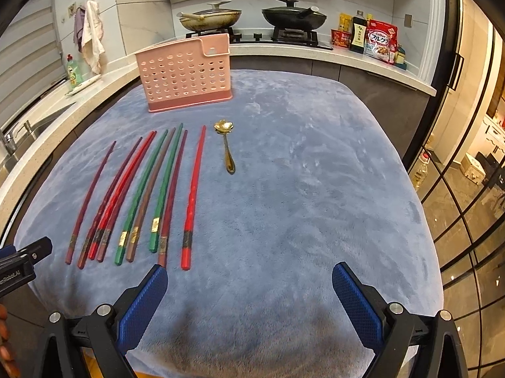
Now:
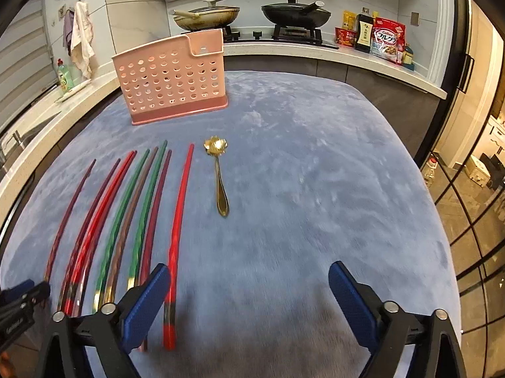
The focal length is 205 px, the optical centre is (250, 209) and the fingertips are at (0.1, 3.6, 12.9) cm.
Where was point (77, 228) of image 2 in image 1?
[104, 189]
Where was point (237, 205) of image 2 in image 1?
[242, 166]
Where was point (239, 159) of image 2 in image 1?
[242, 137]
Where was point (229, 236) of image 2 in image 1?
[236, 186]
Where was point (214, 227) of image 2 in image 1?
[224, 181]
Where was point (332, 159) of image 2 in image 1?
[317, 137]
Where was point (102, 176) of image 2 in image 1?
[126, 150]
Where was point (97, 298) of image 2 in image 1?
[124, 237]
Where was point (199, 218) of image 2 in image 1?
[212, 175]
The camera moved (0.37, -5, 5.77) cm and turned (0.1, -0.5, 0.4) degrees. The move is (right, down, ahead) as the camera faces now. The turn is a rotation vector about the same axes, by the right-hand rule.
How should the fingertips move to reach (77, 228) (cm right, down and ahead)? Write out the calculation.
Match in image 1: (104, 189)
Lens distortion: too large to triangulate
Depth ≈ 18.3 cm
Right of the camera ≈ -21.3 cm
Down from the camera ≈ 2.4 cm
From the fingertips = (right, down, depth) - fingertips = (-21.3, 2.4, 18.3) - (0.1, 3.6, 12.9) = (-21.4, -1.2, 5.4) cm
Between the fingers? no
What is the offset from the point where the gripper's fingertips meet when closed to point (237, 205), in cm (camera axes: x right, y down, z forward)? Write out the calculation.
Match in image 1: (242, 166)
Lens distortion: small
Corrected for the turn = (242, 166) rotated by (-0.1, 0.5, -0.4) degrees = (243, 166)
Shift in y = 166 - 205 = -39 px
Pixels from centre = 166 - 209 = -43 px
Depth = (focal length · move down - pixels from centre · move ahead) / shift = (205 · (-5) - (-43) · 5.77) / (-39) = (-1025 - (-248.11)) / (-39) = -776.89 / (-39) = 19.9 cm
Right of the camera = (x - centre x) · depth / focal length = (237 - 250) · 19.9 / 205 = -1.3 cm
Down from the camera = (y - centre y) · depth / focal length = (205 - 209) · 19.9 / 205 = -0.4 cm
From the fingertips = (right, down, depth) - fingertips = (-1.3, -0.4, 19.9) - (0.1, 3.6, 12.9) = (-1.4, -4.0, 7.0) cm
Between the fingers? no
